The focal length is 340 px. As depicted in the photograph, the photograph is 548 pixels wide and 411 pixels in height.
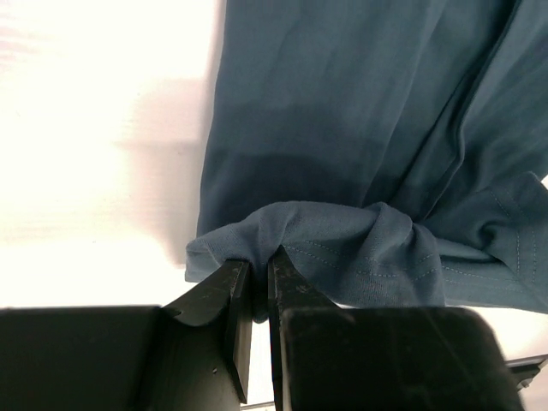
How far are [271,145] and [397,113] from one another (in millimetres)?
74

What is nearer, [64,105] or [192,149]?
[64,105]

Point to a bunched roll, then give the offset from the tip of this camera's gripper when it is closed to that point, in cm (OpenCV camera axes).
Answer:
[377,248], offset (5.1, 0.1, 0.0)

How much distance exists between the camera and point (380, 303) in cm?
14.9

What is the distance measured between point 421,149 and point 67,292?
24.3cm

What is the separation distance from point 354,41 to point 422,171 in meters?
0.092

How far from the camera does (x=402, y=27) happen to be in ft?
0.541

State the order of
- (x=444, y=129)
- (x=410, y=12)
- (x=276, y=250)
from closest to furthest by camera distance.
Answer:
(x=276, y=250) → (x=410, y=12) → (x=444, y=129)

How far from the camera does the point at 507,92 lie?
7.85 inches

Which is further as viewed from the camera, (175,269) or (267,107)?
(175,269)

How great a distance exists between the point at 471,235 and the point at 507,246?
0.058 ft

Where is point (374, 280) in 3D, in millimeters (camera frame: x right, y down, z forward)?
(44, 32, 150)

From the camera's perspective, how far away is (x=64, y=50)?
0.458 ft

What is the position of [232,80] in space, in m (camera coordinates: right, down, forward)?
(-0.021, -0.063, 0.163)

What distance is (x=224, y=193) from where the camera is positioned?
190mm

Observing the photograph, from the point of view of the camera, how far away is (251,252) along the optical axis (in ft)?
0.414

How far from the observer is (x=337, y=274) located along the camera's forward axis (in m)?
0.153

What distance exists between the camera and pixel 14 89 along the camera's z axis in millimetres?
143
